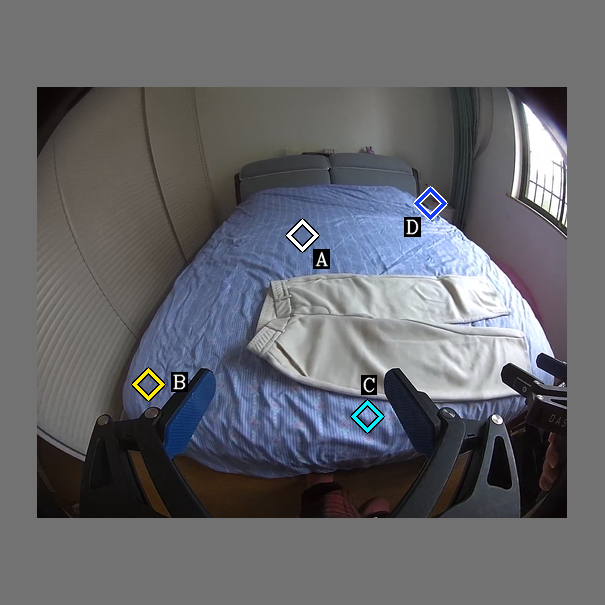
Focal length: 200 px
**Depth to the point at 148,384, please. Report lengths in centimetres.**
46 cm, roughly.

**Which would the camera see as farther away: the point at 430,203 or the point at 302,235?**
Looks like the point at 430,203.

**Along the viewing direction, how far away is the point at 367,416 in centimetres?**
Looks like 38 cm.

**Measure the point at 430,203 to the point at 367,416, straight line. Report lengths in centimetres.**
roughly 242 cm

